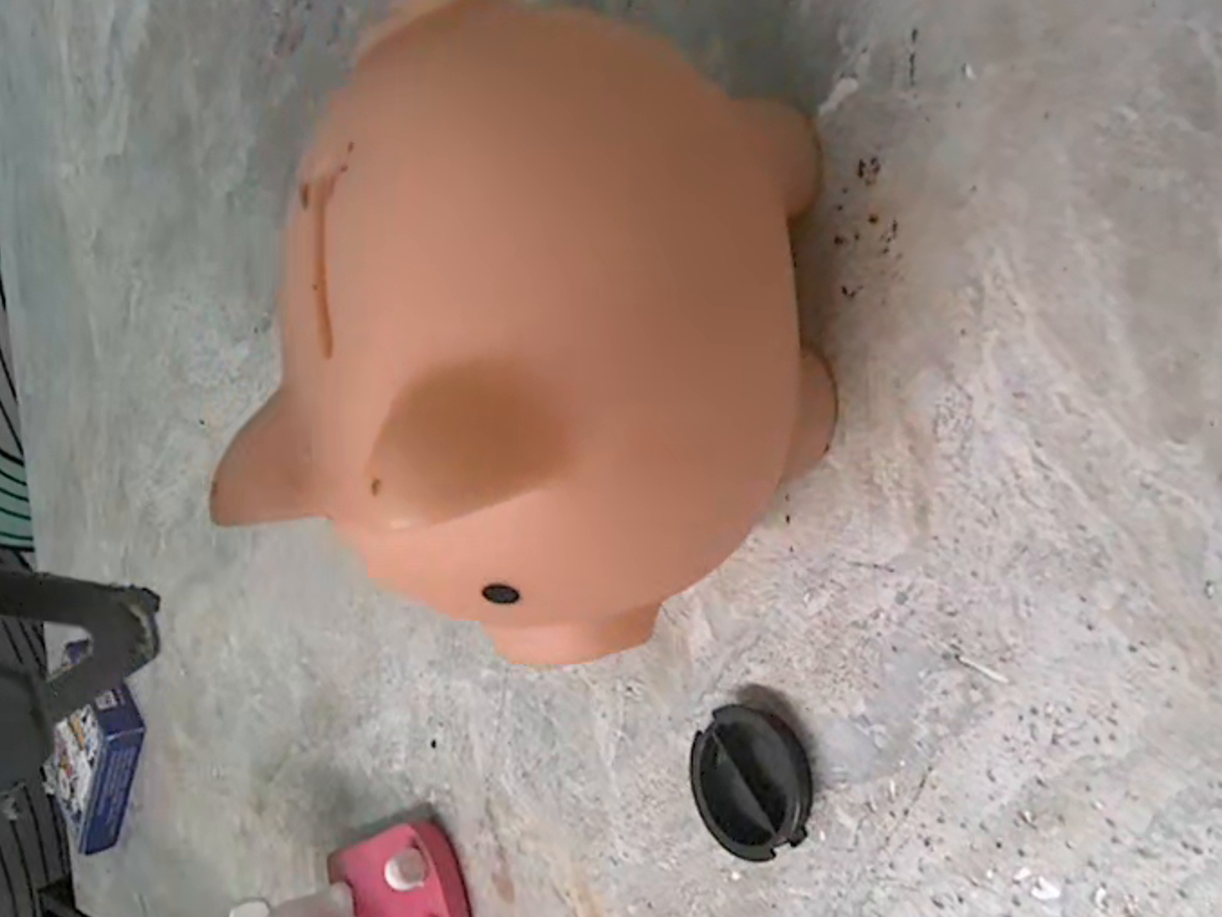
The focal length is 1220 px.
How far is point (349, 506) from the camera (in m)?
0.218
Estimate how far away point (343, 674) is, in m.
0.425
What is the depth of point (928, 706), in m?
0.257
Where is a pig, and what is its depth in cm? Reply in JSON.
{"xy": [556, 399], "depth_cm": 21.1}
